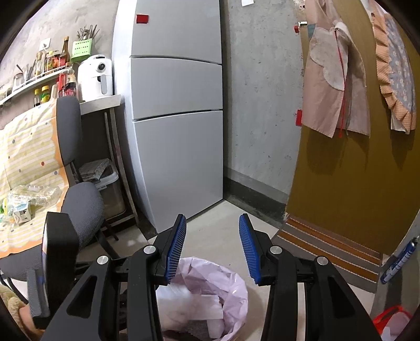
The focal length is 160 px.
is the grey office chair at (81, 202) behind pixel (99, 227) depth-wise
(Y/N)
Y
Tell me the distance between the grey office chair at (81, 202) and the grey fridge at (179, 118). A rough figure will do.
53 centimeters
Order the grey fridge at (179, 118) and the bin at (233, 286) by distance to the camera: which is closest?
the bin
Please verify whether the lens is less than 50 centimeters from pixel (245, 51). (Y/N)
N
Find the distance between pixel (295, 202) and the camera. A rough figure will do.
75 centimeters
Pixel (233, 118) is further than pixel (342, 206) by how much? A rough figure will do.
35 centimeters
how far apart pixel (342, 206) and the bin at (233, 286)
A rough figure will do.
62 centimeters
